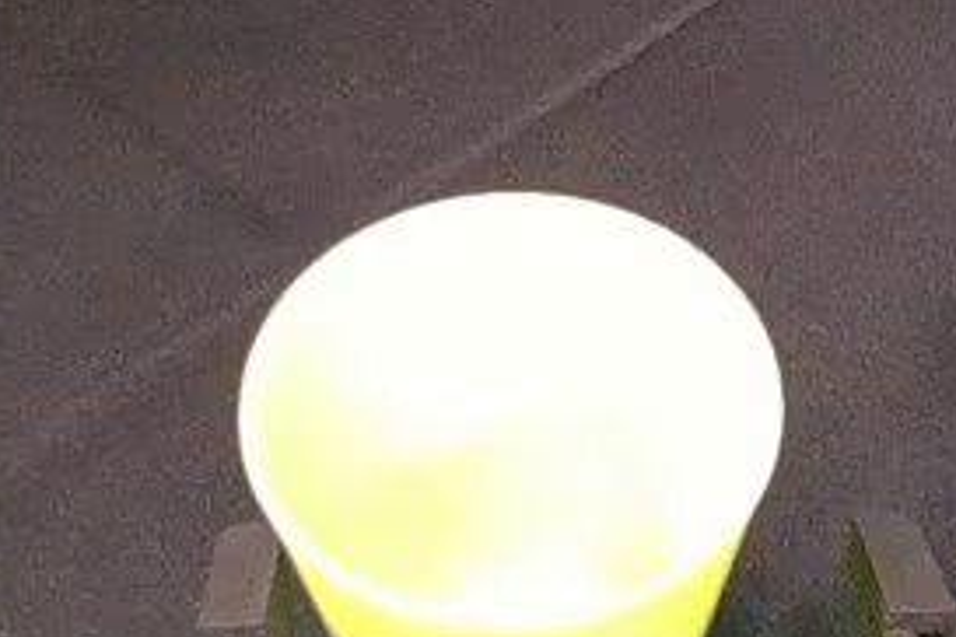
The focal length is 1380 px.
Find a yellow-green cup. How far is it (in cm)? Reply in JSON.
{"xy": [516, 397], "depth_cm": 19.9}
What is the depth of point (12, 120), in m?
0.331
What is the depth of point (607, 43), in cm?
34.5
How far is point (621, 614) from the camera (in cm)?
14.0
